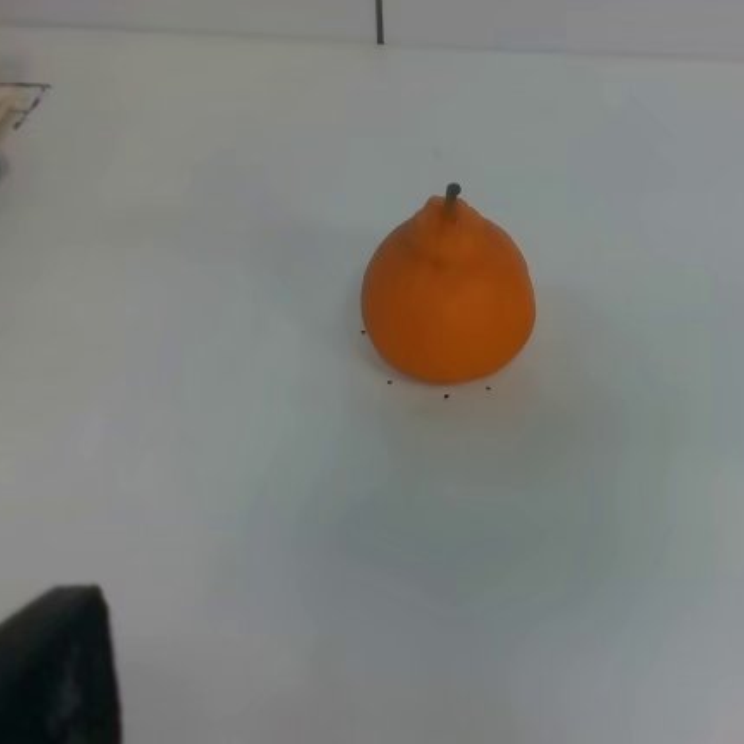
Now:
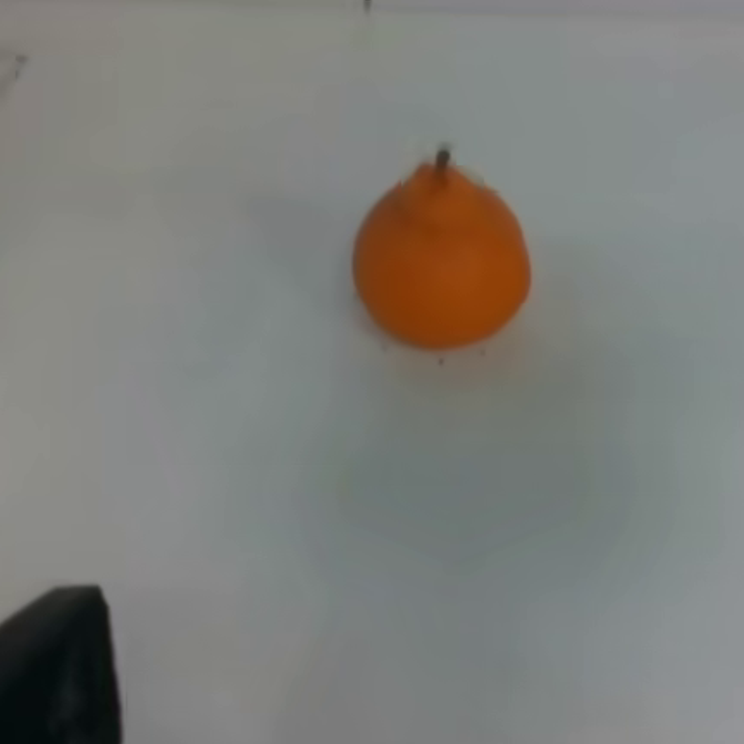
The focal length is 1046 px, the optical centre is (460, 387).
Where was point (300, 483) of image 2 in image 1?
[305, 512]
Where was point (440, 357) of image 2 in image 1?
[445, 390]
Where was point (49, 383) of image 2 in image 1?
[59, 409]
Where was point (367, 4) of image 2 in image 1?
[381, 40]
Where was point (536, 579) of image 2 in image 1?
[537, 612]
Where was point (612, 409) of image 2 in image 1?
[614, 444]
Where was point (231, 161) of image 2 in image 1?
[243, 194]
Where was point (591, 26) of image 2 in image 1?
[598, 69]
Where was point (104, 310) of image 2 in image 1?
[115, 339]
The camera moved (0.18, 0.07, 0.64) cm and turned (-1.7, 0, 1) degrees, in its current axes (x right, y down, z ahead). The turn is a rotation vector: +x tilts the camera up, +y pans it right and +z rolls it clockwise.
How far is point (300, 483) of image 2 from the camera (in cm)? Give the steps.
In image 1: (305, 512)
Lens distortion: small
Without the rotation = (305, 512) rotated by (1.7, 0, -1) degrees = (307, 483)
Parallax in x = 307 - 300 = 7 px, too small to triangulate
Estimated depth ≈ 42.5 cm
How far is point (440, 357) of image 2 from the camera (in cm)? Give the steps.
In image 1: (445, 390)
Lens distortion: small
Without the rotation = (445, 390) rotated by (1.7, 0, -1) degrees = (445, 359)
Parallax in x = 445 - 440 = 5 px, too small to triangulate
Estimated depth ≈ 47.2 cm
